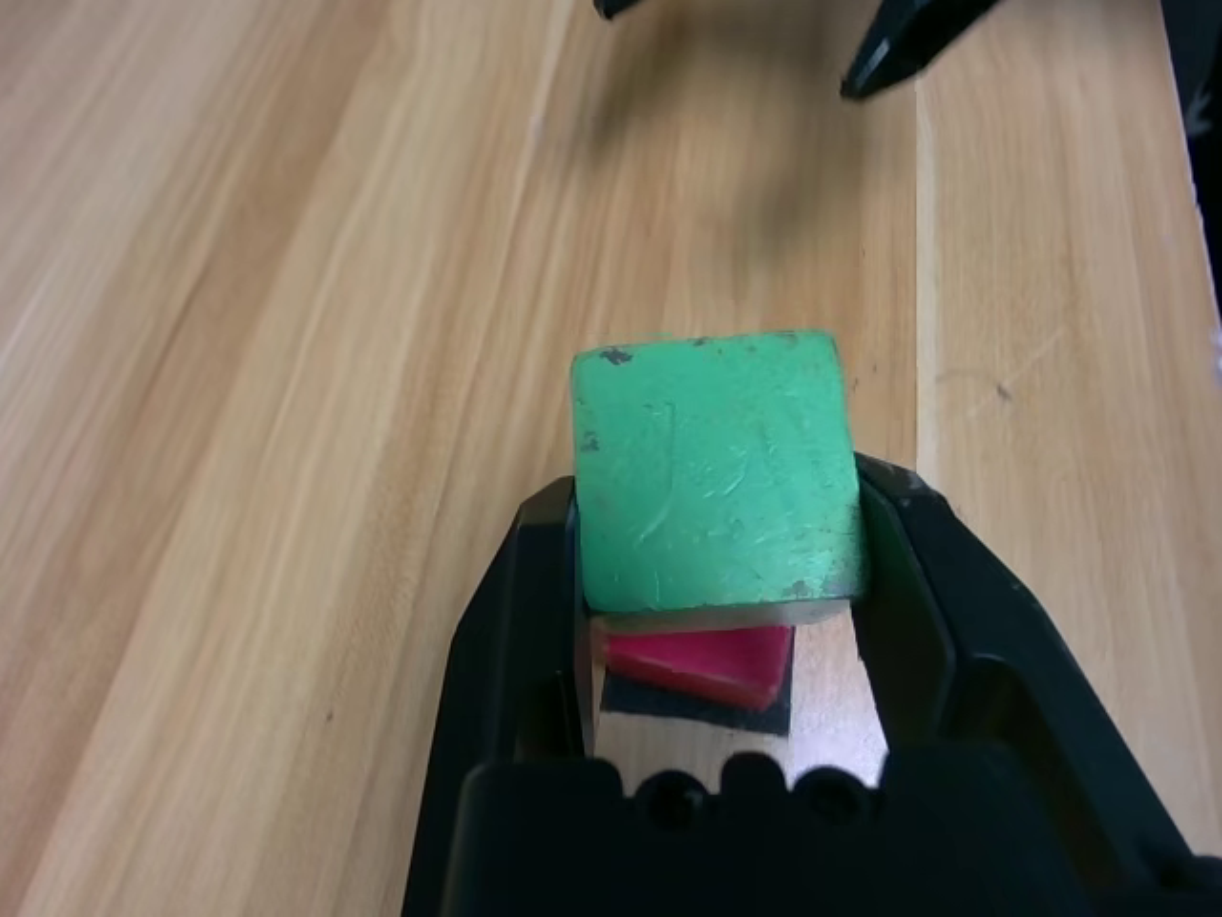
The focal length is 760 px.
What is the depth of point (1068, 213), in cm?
25.4
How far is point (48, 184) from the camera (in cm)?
28.5
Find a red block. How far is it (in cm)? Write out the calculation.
Position in the image: (728, 667)
Edge pixels: (608, 668), (783, 668)
Size in the image = 783 - 608 = 175 px
True size: about 4.5 cm
Depth = focal length * true size / size in the image = 760 * 4.5 / 175 = 19.5 cm
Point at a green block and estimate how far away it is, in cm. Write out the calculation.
Position in the image: (718, 505)
Edge pixels: (577, 493), (855, 472)
Size in the image = sqrt((855 - 577)^2 + (493 - 472)^2) = 279 px
True size: about 4.0 cm
Depth = focal length * true size / size in the image = 760 * 4.0 / 279 = 10.9 cm
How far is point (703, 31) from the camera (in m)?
0.297
